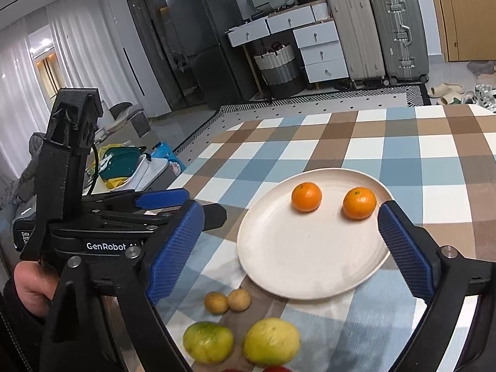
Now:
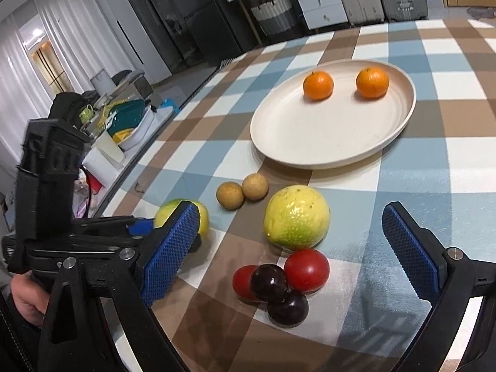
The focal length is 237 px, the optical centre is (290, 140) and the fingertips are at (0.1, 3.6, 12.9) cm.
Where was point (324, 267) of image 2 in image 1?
out of view
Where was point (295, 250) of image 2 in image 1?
[268, 367]
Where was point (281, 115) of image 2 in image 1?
[267, 225]
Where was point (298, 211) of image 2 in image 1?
[272, 347]
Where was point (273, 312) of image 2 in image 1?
out of view
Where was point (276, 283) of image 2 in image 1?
out of view
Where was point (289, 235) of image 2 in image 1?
[264, 361]
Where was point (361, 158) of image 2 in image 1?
[336, 292]
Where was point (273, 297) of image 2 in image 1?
out of view
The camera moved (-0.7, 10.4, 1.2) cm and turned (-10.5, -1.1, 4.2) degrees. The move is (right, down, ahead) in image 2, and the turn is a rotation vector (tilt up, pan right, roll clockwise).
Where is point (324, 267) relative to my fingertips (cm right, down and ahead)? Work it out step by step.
In image 1: out of view, so can't triangulate
Estimated depth ≈ 15.7 cm
Right of the camera ≈ 2.5 cm
Down from the camera ≈ 9.5 cm
From the fingertips = (right, down, depth) - fingertips = (2.5, 9.5, 15.7) - (0.1, 3.6, 12.9) = (2.4, 5.9, 2.8) cm
Is that point where the fingertips would close? no
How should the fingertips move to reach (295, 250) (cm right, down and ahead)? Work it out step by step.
In image 1: (268, 367)
Lens distortion: too large to triangulate
Estimated depth ≈ 17.7 cm
Right of the camera ≈ 0.4 cm
Down from the camera ≈ 8.9 cm
From the fingertips = (right, down, depth) - fingertips = (0.4, 8.9, 17.7) - (0.1, 3.6, 12.9) = (0.3, 5.3, 4.8) cm
Is that point where the fingertips would close? no
